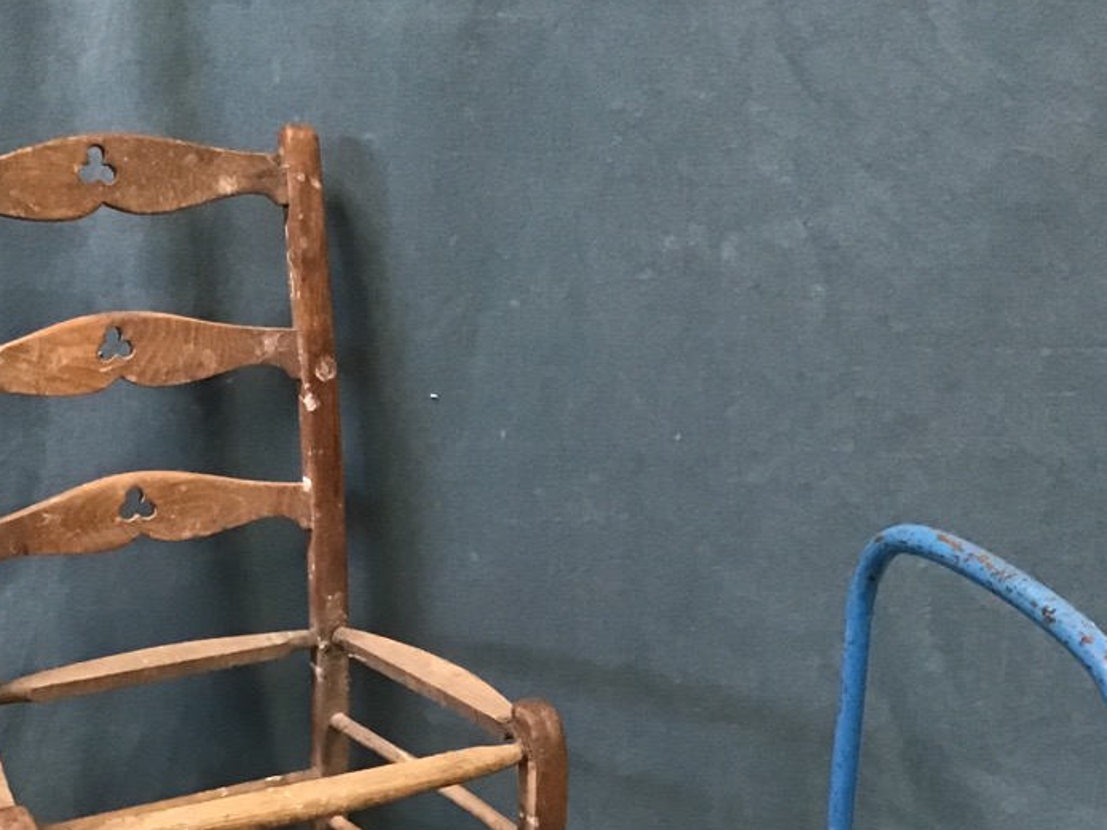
From this vantage point, how far off is the chair back rest? In m, please. No need to be exact. -> 1.5
How far is it from the spot at <701, 434> over to the chair back rest at <109, 361>? In m, please. No need to be exact. -> 0.4
In this picture, how far from the camera is the spot at <701, 434>? In m, please. No need to be exact. -> 1.6
How far does the camera sit from the spot at <737, 205>? In m, please. No need to be exact. -> 1.5
